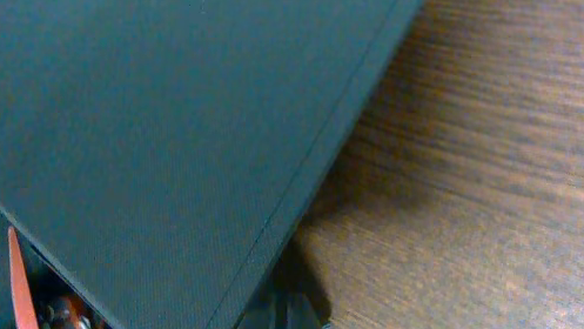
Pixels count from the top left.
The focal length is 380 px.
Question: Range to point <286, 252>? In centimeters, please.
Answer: About 16.7 cm.

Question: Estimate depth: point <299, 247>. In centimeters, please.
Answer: About 16.5 cm.

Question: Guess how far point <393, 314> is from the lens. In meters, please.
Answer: About 0.144 m.

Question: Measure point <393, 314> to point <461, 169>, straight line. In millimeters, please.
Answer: About 59 mm.

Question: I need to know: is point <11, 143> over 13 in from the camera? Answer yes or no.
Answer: No.

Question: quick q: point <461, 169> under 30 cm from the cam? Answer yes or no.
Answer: Yes.

